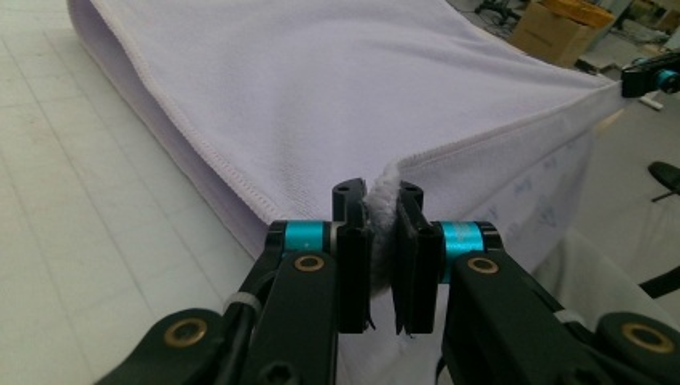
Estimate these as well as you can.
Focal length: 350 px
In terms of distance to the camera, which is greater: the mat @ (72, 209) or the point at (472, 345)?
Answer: The mat @ (72, 209), it's more distant.
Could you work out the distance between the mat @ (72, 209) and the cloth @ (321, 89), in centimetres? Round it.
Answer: Approximately 14 cm.
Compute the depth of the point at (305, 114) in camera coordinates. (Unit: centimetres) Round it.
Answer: Somewhere near 20 cm.
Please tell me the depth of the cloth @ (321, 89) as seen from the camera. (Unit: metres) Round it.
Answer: It's 0.22 m away.
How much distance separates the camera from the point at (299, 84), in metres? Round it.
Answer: I'd estimate 0.22 m.
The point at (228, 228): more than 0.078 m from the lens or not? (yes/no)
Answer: Yes.
